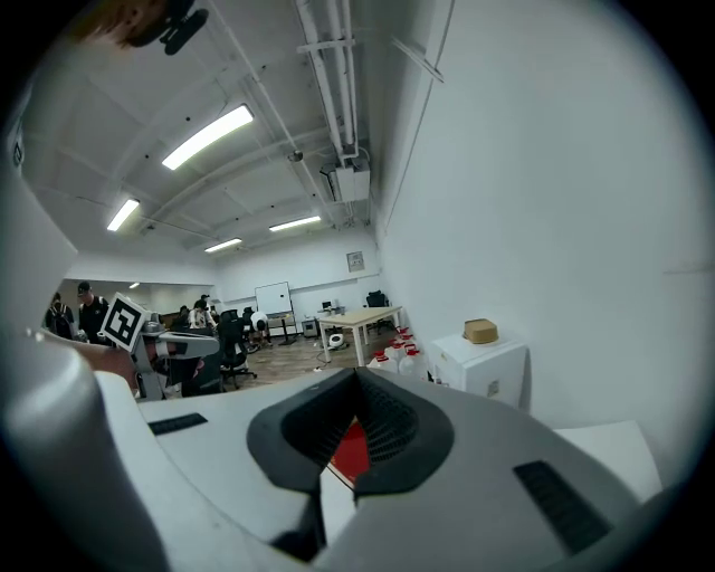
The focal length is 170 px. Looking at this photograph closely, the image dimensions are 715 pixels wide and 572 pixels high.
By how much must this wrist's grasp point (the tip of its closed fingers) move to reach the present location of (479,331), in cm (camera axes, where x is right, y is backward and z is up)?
(46.7, -42.5, -12.7)

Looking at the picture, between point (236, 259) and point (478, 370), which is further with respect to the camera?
point (236, 259)

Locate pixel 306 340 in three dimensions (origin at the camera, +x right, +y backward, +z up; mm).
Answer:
(-1324, -4421, -1581)

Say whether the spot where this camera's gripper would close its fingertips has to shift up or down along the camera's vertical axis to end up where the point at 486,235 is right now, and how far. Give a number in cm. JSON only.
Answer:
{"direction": "up", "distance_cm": 26.5}

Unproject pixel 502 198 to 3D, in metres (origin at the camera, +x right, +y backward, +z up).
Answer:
(0.559, -0.486, 0.321)

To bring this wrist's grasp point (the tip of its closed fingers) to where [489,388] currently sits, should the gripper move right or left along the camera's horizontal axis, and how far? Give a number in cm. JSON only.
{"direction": "right", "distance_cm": 48.5}

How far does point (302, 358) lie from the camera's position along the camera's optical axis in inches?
123.89

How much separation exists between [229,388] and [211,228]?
13.834ft

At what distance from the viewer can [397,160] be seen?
1.589 metres

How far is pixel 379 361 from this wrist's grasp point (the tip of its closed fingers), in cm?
155.8

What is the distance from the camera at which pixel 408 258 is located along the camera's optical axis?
1.984 m

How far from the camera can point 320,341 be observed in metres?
4.201

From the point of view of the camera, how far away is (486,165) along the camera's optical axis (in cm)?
50.5

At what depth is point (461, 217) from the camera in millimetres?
787

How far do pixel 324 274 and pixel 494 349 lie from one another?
15.913ft

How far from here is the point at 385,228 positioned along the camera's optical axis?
3.052m

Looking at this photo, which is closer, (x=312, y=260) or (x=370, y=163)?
(x=370, y=163)

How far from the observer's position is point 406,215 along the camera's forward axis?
1754 mm

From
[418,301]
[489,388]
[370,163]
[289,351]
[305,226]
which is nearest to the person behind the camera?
[489,388]

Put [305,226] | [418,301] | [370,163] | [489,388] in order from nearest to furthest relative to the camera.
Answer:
[489,388] < [418,301] < [370,163] < [305,226]

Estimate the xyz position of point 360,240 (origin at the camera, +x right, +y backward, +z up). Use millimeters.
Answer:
(160, -5112, 1282)

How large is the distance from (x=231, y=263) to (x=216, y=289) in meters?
1.177

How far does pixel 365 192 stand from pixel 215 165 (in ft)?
9.059

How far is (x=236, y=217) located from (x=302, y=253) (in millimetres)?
2140

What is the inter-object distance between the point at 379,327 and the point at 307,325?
206.4 cm

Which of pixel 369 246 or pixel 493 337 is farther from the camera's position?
pixel 369 246

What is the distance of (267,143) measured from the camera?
6.753ft
